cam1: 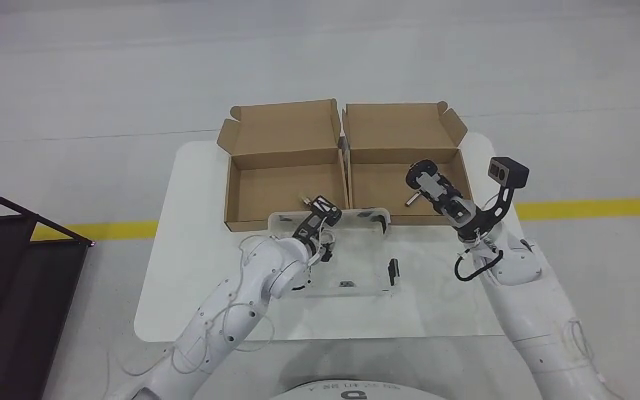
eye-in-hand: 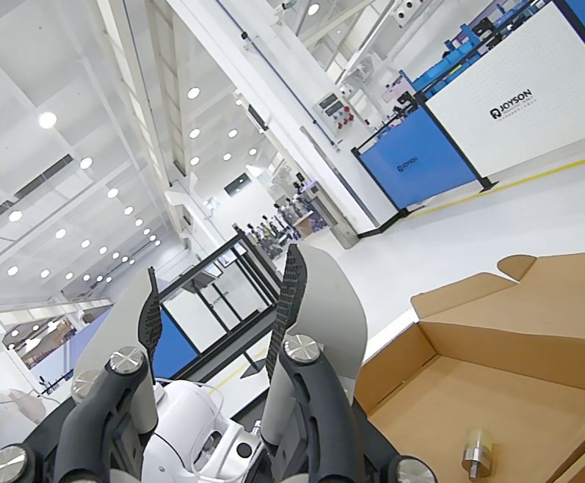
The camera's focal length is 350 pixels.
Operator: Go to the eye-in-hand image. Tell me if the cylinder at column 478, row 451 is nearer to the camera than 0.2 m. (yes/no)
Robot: No
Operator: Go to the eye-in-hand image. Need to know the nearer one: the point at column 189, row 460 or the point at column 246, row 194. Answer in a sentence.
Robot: Looking at the point at column 189, row 460 and the point at column 246, row 194, the camera sits closer to the point at column 189, row 460.
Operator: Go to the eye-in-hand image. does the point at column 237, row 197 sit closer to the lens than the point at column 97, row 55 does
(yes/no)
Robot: No
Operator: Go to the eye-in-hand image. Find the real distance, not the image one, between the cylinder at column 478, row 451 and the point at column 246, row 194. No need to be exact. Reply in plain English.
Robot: Straight-line distance, the cylinder at column 478, row 451 to the point at column 246, row 194: 5.4 m.
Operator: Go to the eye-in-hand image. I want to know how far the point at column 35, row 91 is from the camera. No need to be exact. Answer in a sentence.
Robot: From the lens, the point at column 35, row 91 is about 3.3 m away.
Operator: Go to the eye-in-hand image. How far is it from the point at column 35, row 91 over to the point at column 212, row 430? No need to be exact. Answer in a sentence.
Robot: The distance of the point at column 35, row 91 from the point at column 212, row 430 is about 4.3 m.
